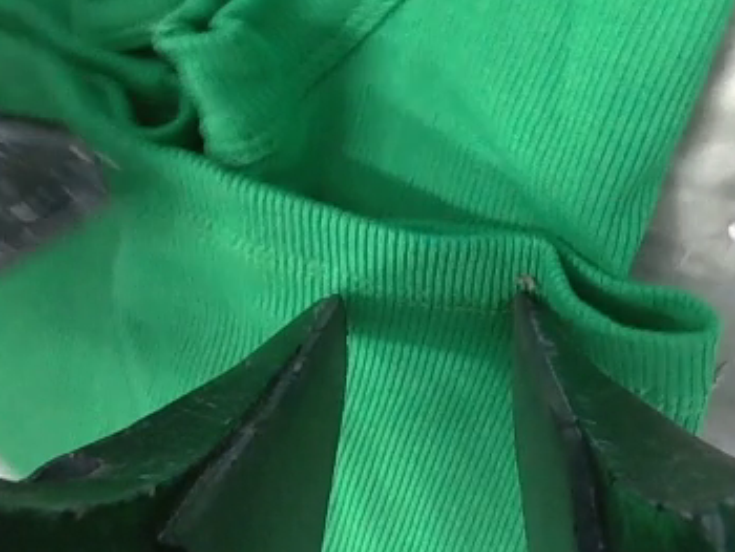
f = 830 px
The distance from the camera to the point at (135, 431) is 9.2 centimetres.
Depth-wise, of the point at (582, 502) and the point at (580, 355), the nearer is the point at (582, 502).
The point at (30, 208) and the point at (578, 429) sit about 9.1 centimetres from each other.
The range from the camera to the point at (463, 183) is 14.7 centimetres.
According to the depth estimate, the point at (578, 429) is 8.6 centimetres from the camera.
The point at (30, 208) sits 13.3 centimetres from the camera.
